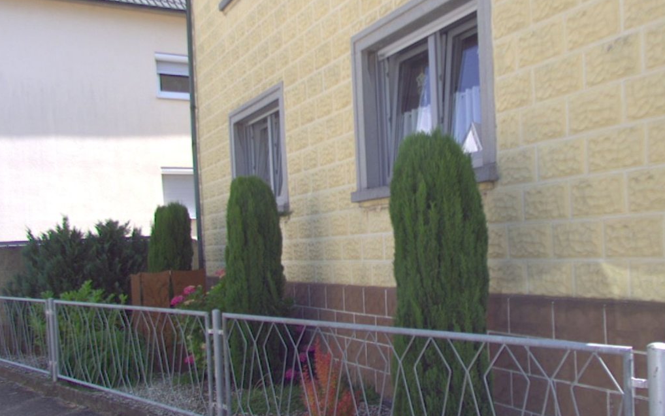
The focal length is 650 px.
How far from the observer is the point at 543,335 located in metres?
3.92

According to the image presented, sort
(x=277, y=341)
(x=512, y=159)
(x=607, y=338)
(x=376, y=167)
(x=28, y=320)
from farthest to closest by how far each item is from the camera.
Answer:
1. (x=28, y=320)
2. (x=277, y=341)
3. (x=376, y=167)
4. (x=512, y=159)
5. (x=607, y=338)

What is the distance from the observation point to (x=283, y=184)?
24.6 feet

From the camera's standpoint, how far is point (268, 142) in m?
9.24

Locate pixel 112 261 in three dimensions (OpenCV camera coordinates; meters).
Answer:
(-3.19, 0.77, 9.60)

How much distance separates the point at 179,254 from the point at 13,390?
6227 mm

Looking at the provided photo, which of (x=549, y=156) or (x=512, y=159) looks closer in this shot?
(x=549, y=156)

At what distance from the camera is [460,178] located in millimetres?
3735

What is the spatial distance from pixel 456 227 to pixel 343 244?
8.74ft

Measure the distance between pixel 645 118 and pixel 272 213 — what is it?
149 inches

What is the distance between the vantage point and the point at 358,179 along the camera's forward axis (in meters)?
5.97

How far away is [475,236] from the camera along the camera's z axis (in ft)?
12.2

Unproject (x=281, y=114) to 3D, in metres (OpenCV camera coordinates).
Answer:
(-0.56, -1.02, 7.49)

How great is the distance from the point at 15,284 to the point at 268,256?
475cm

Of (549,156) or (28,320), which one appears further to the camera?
(28,320)

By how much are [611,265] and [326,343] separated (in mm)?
3545

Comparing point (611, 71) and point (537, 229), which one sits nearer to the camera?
point (611, 71)

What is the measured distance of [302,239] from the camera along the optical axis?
7.13m

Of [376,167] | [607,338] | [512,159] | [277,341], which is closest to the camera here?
[607,338]

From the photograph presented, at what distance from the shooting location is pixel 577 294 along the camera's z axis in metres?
3.74

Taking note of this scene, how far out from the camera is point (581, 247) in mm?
3731

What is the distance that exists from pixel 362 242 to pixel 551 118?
241 centimetres

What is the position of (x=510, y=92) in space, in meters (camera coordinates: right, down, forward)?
(1.16, -0.72, 4.26)
